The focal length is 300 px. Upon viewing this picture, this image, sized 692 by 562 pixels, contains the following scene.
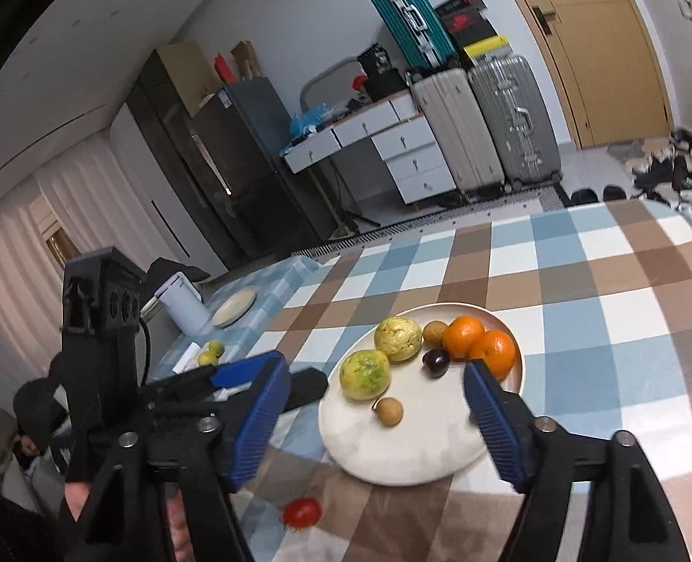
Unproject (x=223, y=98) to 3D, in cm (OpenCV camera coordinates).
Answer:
(-91.1, -129.5, 173.9)

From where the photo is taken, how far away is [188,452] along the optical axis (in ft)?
0.211

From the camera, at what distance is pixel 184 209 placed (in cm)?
275.3

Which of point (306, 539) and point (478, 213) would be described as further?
point (478, 213)

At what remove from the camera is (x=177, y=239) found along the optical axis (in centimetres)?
308.7

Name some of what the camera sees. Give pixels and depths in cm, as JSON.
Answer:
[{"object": "small plate", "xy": [234, 314], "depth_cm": 94.8}, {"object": "white kettle", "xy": [180, 305], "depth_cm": 105.7}]

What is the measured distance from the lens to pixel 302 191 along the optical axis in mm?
2154

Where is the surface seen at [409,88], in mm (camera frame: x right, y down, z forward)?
(333, -1111, 1448)

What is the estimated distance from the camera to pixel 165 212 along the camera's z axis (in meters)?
2.891

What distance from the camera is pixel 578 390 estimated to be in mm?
175

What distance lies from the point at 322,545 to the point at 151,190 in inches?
141.05

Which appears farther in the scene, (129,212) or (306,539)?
(129,212)

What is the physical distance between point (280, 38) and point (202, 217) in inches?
71.58

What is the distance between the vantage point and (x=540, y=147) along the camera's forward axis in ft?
4.102

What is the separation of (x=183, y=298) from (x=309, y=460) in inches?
39.73

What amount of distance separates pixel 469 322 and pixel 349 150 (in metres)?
2.216

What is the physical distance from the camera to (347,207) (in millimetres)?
2443
